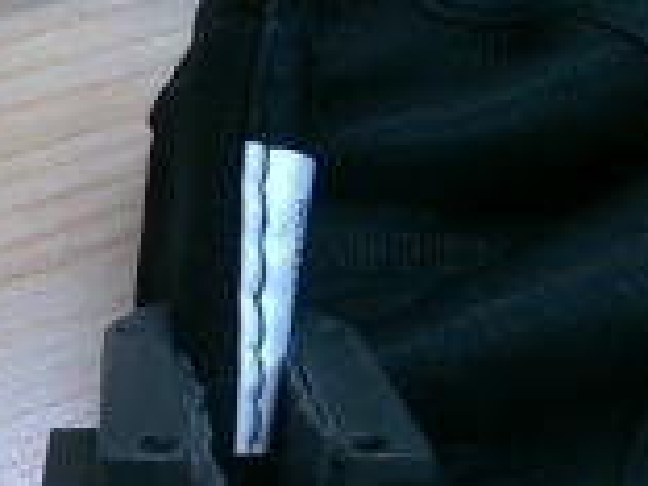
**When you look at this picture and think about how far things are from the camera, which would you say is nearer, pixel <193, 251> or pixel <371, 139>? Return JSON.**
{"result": "pixel <193, 251>"}

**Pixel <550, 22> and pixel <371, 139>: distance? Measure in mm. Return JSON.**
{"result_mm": 34}

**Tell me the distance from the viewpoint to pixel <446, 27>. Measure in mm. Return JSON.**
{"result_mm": 149}

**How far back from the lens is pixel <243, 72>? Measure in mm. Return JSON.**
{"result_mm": 91}

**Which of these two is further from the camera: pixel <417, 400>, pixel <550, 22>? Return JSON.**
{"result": "pixel <550, 22>"}

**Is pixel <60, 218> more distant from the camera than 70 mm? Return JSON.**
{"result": true}

